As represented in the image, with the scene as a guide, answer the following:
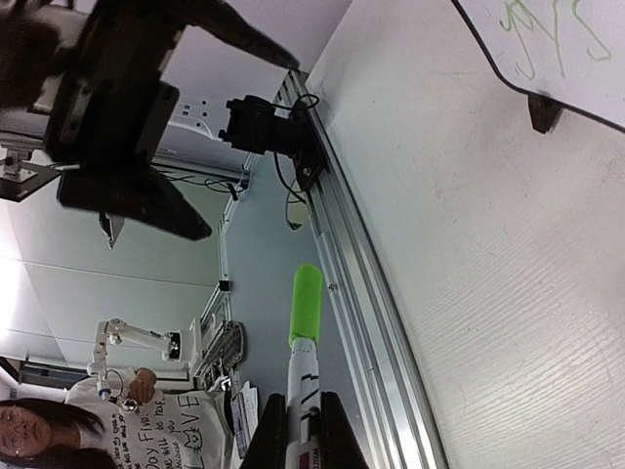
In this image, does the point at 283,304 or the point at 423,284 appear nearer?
the point at 423,284

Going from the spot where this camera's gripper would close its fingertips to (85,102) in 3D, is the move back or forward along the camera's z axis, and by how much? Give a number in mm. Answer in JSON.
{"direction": "forward", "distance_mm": 44}

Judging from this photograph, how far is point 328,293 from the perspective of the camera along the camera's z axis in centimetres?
45.6

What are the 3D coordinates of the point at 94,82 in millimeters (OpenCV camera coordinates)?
(-103, -74, 130)

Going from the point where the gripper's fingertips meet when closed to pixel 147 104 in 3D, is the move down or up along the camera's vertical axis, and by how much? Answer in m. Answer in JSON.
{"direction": "up", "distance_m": 0.126}

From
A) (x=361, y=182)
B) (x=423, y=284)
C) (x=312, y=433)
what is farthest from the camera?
(x=361, y=182)

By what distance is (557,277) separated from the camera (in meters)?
0.199

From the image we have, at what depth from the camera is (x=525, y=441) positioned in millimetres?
189

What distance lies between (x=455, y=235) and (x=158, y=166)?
0.702 metres

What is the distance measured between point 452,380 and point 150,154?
0.304 metres

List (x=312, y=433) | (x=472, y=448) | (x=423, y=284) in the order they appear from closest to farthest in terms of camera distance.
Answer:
(x=312, y=433), (x=472, y=448), (x=423, y=284)

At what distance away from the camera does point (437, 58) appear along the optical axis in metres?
0.333

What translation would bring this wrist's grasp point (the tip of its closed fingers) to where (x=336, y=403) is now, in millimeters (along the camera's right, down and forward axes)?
(6, -6, -10)

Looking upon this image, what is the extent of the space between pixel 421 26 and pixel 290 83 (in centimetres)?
37.5

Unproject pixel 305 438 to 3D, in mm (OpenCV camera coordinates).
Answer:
(0, 53, 78)

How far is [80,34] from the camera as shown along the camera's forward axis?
13.1 cm

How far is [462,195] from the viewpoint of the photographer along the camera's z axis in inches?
11.53

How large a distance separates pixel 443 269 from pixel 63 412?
1.067 m

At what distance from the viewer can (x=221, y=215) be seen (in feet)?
3.774

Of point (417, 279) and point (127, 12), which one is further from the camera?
point (417, 279)

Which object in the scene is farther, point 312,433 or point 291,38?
point 291,38

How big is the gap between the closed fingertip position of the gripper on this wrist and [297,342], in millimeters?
25

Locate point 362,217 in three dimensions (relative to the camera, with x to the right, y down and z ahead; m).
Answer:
(0.074, -0.023, 0.429)

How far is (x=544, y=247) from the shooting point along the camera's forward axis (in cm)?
21.3

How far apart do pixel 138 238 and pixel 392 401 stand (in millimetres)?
1473

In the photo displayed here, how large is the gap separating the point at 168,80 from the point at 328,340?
23.65 inches

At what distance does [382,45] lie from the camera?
432mm
